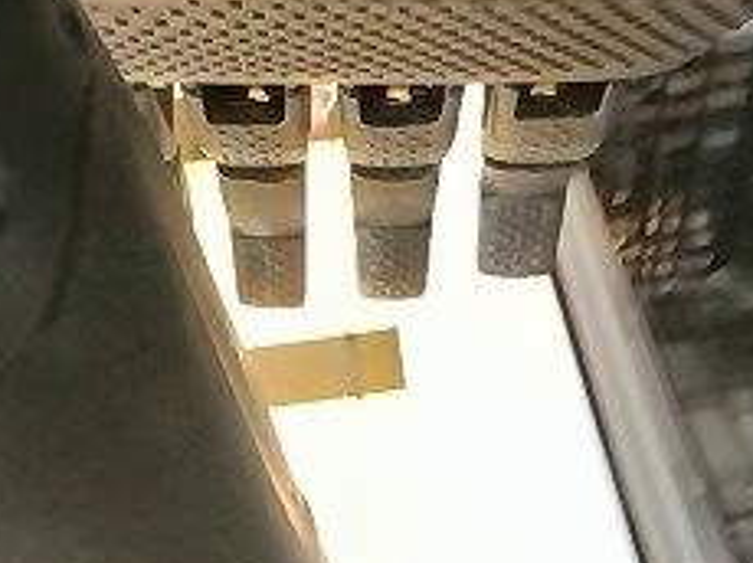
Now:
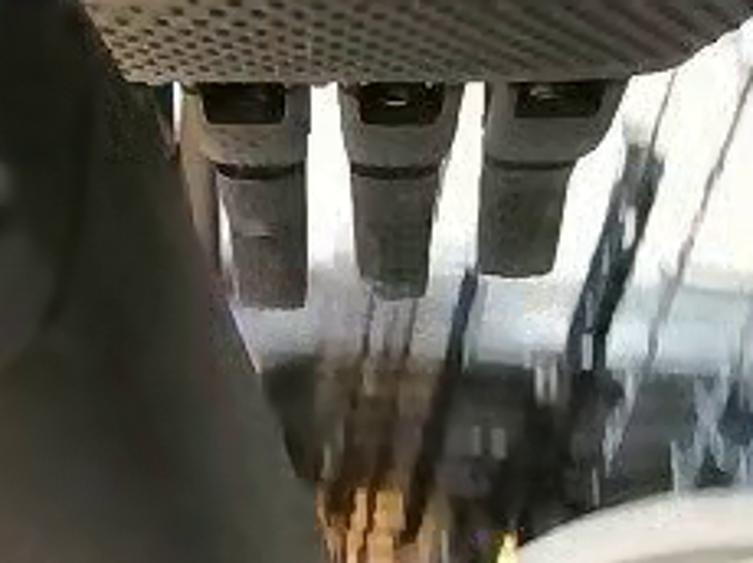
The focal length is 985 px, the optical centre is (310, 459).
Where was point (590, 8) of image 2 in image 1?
on the gripper
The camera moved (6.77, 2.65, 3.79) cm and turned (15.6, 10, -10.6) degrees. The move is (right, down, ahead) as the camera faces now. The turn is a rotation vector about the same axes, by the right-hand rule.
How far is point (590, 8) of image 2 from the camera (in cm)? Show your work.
Match in image 1: it moves with the camera, so can't triangulate
Estimated depth: about 6.6 cm
